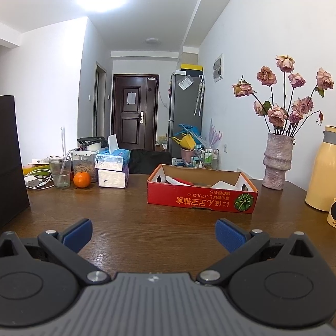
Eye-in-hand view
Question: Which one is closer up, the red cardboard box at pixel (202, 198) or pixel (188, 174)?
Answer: The red cardboard box at pixel (202, 198).

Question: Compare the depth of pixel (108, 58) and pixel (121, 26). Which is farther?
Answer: Pixel (108, 58).

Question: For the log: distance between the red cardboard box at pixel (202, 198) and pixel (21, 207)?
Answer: 529 millimetres.

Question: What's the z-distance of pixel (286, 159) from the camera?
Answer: 726 millimetres.

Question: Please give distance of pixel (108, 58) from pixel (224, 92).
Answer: 3219 millimetres.

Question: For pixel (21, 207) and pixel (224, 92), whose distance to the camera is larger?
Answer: Pixel (224, 92).

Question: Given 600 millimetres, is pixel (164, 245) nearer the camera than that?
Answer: Yep.

